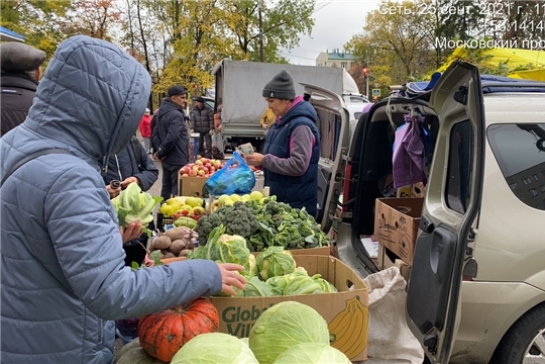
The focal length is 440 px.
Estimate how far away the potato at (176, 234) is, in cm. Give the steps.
Opposite edges: (165, 234), (190, 230)
True size: about 18.9 cm
Size in pixels = sqrt((190 - 165)^2 + (234 - 230)^2) = 25 px
Distance from the camera = focal length * true size / size in pixels = 440 * 18.9 / 25 = 332.6 cm
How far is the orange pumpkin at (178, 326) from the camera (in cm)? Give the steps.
Opposite edges: (140, 344), (218, 318)
True size: about 33.2 cm
Size in pixels = sqrt((218 - 140)^2 + (344 - 318)^2) = 82 px
Distance from the camera = focal length * true size / size in pixels = 440 * 33.2 / 82 = 178.1 cm
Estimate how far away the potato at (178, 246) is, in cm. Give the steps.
Opposite edges: (184, 239), (171, 252)
True size: about 13.1 cm
Size in pixels = sqrt((184 - 171)^2 + (252 - 239)^2) = 18 px
Distance from the camera = focal length * true size / size in pixels = 440 * 13.1 / 18 = 320.2 cm
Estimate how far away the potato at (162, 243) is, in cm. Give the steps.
Opposite edges: (152, 242), (171, 242)
True size: about 13.7 cm
Size in pixels = 171 - 152 = 19 px
Distance from the camera = focal length * true size / size in pixels = 440 * 13.7 / 19 = 317.3 cm
